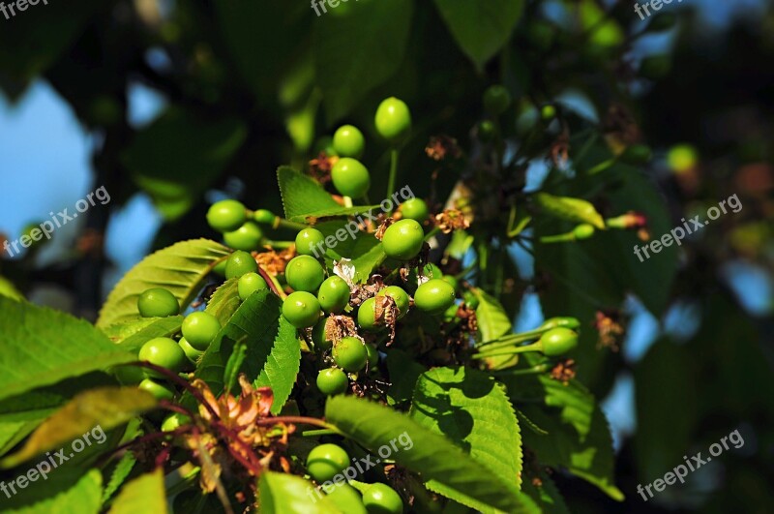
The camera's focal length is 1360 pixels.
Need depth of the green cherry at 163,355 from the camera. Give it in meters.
0.310 m

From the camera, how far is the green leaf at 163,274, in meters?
0.381 m

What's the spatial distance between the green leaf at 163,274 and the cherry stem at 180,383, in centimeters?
8.9 cm

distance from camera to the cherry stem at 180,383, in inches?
11.7 in

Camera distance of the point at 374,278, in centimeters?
32.6 cm

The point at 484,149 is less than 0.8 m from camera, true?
Yes

